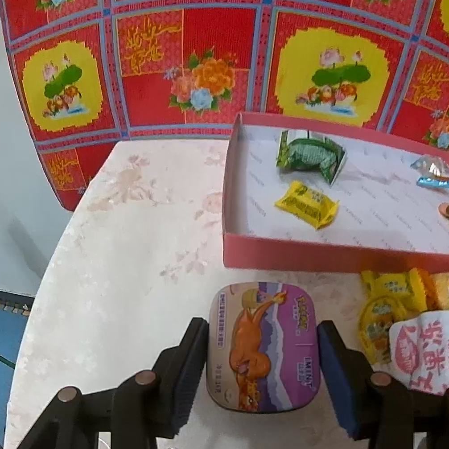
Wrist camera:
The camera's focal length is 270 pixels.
Input: What's the actual width across the mint tin @ (265, 348)?
1: 18.3 centimetres 2: 36.9 centimetres 3: 9.1 centimetres 4: 4.5 centimetres
Output: 4
Input: Which sits in front relative to the camera, the bench @ (116, 240) or the mint tin @ (265, 348)?
1: the mint tin 2: the bench
Output: 1
Input: What is the distance between the pink tray @ (361, 258) and the bench @ (116, 240), measured point to point?
1: 3.6 centimetres 2: 17.1 centimetres 3: 7.9 centimetres
Output: 2
